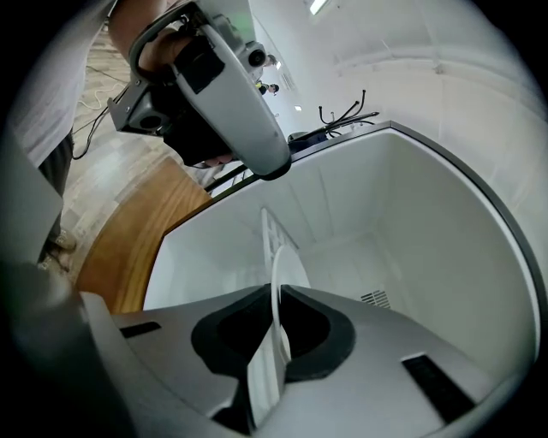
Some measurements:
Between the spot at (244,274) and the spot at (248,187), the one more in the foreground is the spot at (248,187).
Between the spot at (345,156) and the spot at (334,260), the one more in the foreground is the spot at (345,156).
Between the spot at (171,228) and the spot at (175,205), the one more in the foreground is the spot at (171,228).
